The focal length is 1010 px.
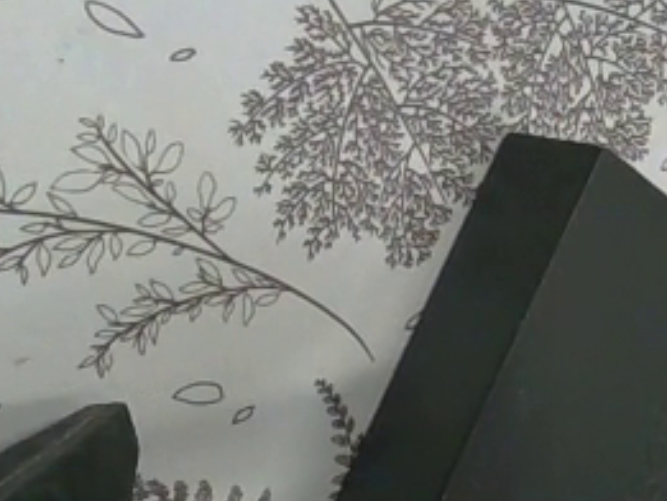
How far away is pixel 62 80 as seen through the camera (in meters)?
0.145

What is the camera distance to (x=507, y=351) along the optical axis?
0.164 meters

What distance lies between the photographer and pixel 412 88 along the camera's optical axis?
17.5 cm

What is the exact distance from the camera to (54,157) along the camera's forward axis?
146mm

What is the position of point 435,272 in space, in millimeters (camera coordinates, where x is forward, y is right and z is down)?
(185, 19, 4)

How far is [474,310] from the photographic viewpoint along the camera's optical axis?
0.571 ft

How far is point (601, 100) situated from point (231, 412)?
9.6 cm

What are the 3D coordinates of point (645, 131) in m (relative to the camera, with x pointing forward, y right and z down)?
(0.208, 0.066, -0.025)

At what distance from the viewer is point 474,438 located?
0.163 metres

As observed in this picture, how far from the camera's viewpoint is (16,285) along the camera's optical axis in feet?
0.482

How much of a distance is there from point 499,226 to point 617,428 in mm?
43

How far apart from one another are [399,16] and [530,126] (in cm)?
3.6

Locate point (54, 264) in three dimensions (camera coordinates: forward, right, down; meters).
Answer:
(0.149, -0.040, 0.002)

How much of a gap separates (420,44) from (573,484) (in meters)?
0.082

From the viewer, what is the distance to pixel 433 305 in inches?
7.24

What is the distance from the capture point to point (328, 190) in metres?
0.170

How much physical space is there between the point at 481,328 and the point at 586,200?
0.092ft

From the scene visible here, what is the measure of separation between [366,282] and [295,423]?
2.8 cm
